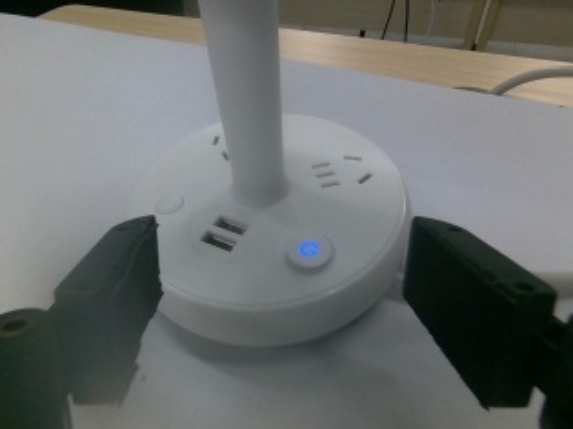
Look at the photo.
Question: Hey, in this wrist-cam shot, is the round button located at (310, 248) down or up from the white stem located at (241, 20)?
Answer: Down.

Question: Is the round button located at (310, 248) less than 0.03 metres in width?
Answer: Yes.

